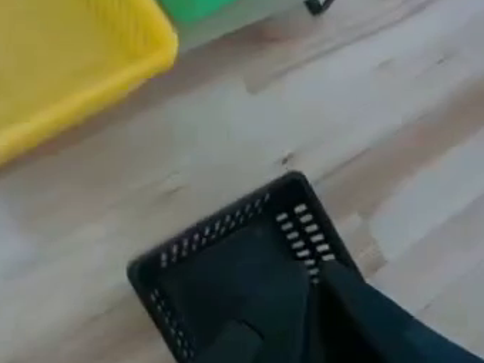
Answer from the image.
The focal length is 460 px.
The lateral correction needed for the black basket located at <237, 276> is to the left.
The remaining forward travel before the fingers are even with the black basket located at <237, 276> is 172mm.
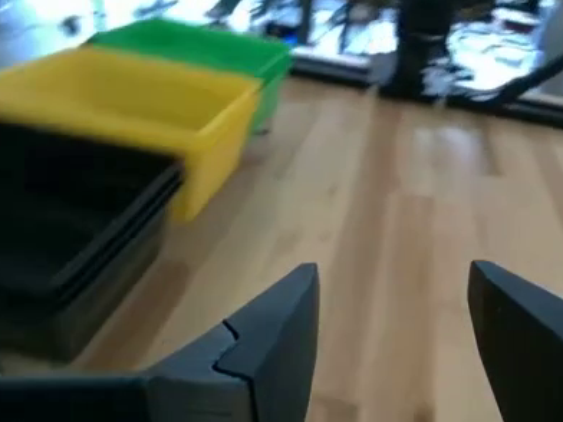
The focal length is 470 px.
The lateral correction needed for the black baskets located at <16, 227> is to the left.
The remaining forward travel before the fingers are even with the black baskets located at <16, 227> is 163mm.
